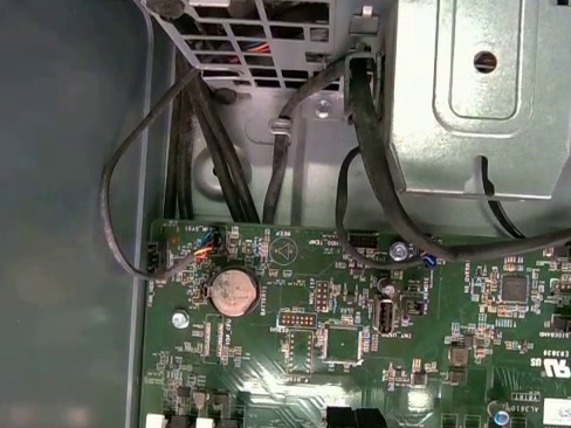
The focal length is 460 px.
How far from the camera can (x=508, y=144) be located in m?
0.119

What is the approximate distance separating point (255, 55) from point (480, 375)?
6.44 inches

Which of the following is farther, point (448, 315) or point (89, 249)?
point (448, 315)

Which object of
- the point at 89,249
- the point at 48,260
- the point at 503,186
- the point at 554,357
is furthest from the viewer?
the point at 554,357

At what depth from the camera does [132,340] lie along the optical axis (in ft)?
0.665

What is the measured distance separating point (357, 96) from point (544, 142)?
0.053m

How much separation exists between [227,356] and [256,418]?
0.099 ft

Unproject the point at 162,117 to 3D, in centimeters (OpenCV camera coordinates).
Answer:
(-5.6, -4.4, 21.9)

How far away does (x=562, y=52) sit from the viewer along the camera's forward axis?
119mm

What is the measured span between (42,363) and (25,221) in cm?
4.4

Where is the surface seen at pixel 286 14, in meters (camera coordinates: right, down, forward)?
(0.000, -0.061, 0.144)

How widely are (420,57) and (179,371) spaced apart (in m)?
0.163

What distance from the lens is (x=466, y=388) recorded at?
0.639ft

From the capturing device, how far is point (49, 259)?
0.469 ft

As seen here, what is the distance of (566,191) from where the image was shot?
0.208 metres

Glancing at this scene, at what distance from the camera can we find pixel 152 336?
20.9cm

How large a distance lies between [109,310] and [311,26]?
128 mm

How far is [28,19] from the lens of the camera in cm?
13.0

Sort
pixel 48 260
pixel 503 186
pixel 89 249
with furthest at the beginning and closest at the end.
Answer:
pixel 89 249, pixel 48 260, pixel 503 186

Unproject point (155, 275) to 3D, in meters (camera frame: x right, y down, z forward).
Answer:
(-0.053, 0.025, 0.192)

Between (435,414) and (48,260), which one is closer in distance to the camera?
(48,260)

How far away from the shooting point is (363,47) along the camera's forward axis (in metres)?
0.154

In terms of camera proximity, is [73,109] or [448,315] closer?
[73,109]
